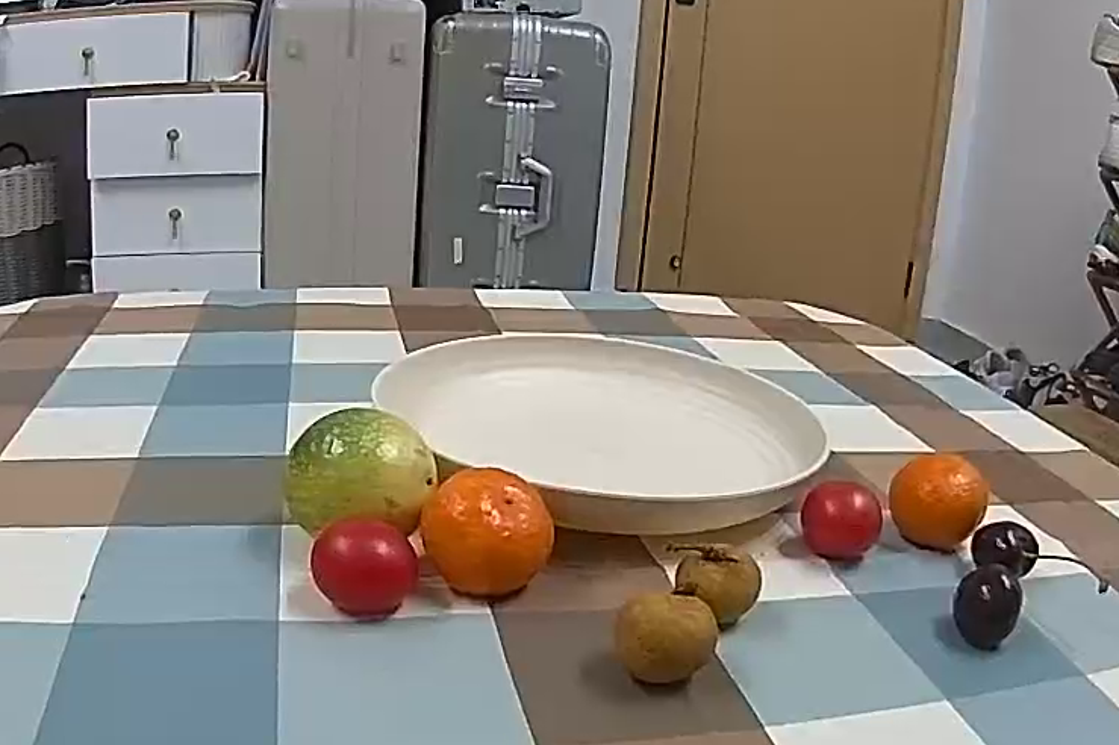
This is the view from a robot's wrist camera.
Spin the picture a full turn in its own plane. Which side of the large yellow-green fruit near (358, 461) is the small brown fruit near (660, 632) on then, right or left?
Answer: right
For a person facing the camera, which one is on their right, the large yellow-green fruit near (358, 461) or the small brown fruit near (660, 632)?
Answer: the large yellow-green fruit
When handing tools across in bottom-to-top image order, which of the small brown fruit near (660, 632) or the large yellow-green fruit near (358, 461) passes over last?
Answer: the large yellow-green fruit
